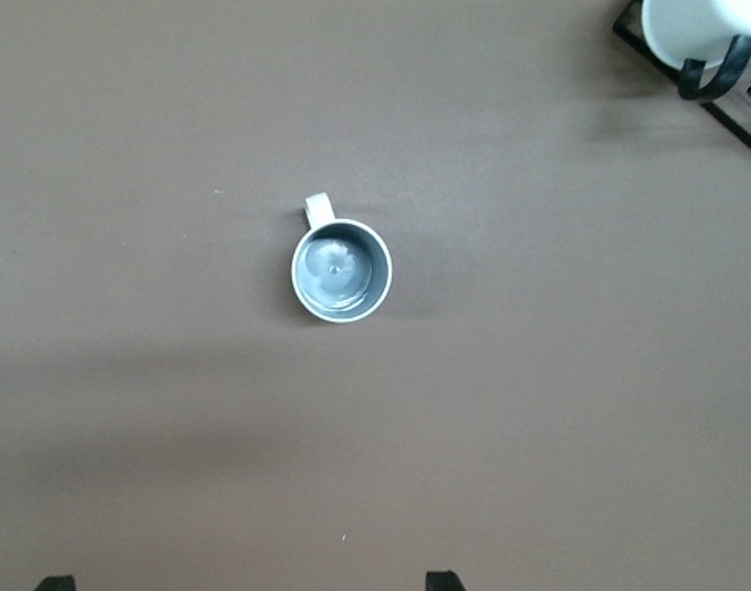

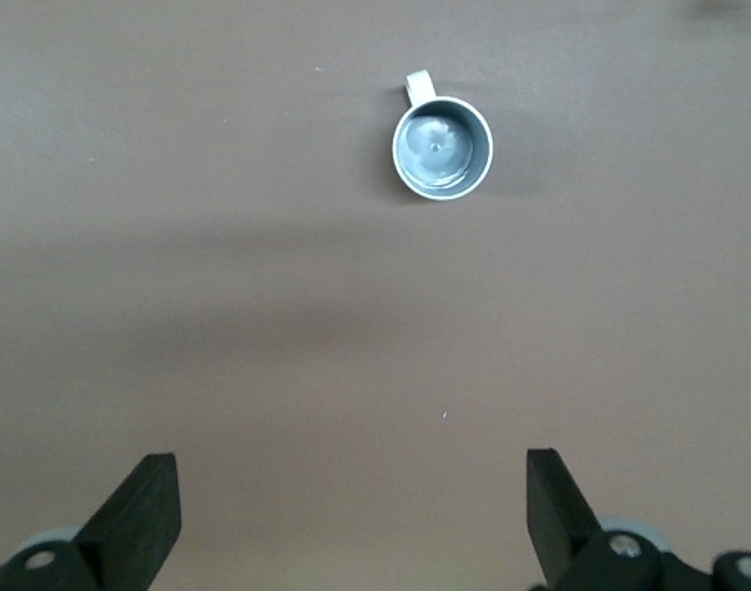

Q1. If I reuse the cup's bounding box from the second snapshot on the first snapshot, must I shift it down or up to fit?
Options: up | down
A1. down

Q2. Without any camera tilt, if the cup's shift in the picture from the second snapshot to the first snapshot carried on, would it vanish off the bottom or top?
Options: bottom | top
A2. bottom

